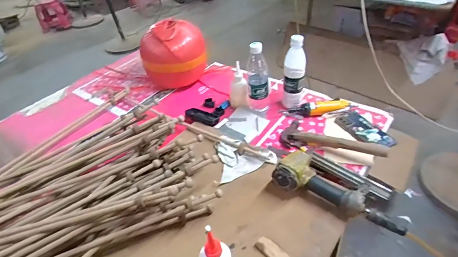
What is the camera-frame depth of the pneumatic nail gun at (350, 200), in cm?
68.5
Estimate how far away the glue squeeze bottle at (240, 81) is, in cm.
96.9
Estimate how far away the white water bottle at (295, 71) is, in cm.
90.7
